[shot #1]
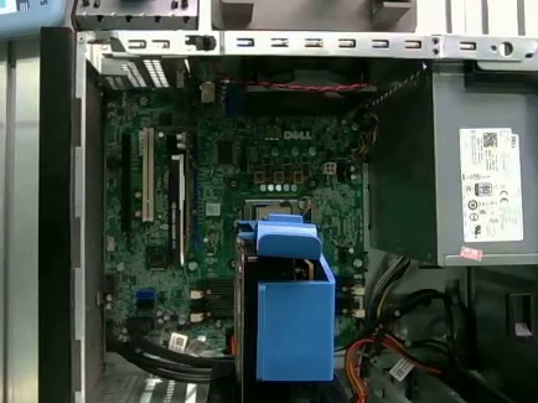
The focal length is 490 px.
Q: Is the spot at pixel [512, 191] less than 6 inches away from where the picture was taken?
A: no
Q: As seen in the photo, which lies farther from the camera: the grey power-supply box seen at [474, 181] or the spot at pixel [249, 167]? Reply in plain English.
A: The spot at pixel [249, 167], I'd say.
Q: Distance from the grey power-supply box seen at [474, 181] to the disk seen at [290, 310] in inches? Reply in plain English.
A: 10.3 inches or so.
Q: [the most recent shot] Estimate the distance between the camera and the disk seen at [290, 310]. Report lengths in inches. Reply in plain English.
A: Roughly 4.7 inches from the viewpoint.
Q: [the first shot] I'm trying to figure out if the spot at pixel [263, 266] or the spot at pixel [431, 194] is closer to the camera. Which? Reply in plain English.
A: I'd say the spot at pixel [263, 266].
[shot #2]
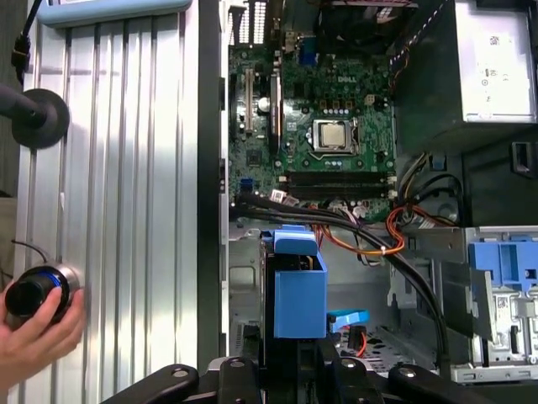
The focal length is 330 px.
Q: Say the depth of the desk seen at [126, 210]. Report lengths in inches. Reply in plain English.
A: About 17.9 inches from the camera.
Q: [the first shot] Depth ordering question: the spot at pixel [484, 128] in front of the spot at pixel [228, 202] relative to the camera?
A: yes
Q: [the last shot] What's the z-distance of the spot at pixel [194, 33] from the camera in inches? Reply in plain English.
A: Around 18.8 inches.
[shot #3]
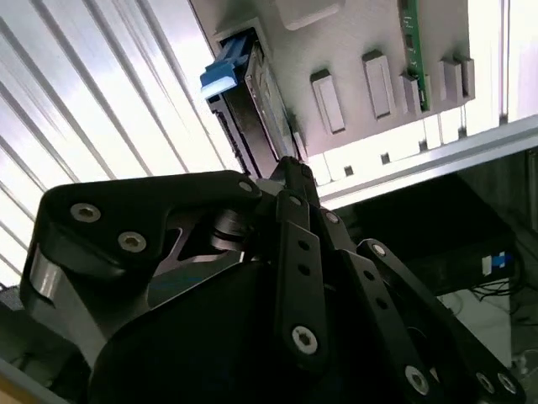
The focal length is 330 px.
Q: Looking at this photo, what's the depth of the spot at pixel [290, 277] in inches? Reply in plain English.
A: It's roughly 3.1 inches from the lens.
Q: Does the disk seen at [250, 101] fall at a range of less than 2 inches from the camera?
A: no
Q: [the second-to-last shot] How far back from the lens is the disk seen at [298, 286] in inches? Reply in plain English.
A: Looks like 4.6 inches.
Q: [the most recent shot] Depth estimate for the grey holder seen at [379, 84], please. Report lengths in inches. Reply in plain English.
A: I'd say 11.3 inches.
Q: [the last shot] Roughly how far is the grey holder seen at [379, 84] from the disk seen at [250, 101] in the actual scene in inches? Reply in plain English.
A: Around 6.9 inches.
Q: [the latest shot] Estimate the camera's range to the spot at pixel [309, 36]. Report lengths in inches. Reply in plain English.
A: Roughly 10.8 inches.
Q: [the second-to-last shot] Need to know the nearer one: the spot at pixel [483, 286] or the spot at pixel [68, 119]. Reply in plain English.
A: The spot at pixel [483, 286] is nearer the lens.
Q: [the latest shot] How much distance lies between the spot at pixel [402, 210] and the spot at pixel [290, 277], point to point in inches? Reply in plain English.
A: ~50.0 inches
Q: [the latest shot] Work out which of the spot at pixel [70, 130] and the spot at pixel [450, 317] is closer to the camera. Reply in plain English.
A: That's the spot at pixel [450, 317].
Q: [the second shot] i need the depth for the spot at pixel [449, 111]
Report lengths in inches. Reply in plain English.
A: 13.7 inches.
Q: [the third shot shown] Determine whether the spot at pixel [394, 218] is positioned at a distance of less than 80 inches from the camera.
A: yes
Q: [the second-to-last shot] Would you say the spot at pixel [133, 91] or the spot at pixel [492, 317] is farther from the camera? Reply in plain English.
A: The spot at pixel [133, 91], it's more distant.
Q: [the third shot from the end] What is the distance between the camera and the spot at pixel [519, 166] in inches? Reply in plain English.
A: About 13.5 inches.
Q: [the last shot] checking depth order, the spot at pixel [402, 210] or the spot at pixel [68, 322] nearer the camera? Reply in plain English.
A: The spot at pixel [68, 322] is the nearer one.
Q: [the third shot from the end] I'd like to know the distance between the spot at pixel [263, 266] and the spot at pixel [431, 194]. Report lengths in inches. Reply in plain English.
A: Just about 9.7 inches.
